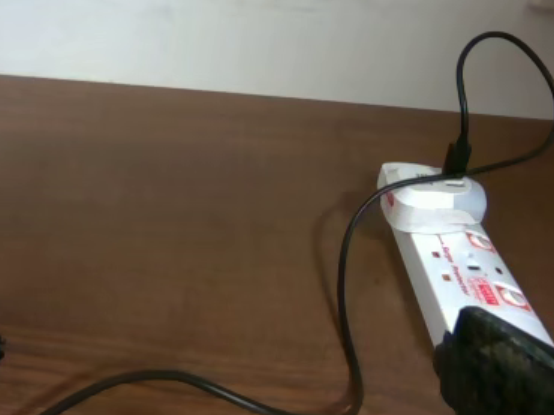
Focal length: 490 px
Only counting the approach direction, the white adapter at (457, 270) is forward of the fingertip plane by 19.1 cm.
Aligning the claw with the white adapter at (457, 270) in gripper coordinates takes 15.7 cm right and 13.8 cm down.
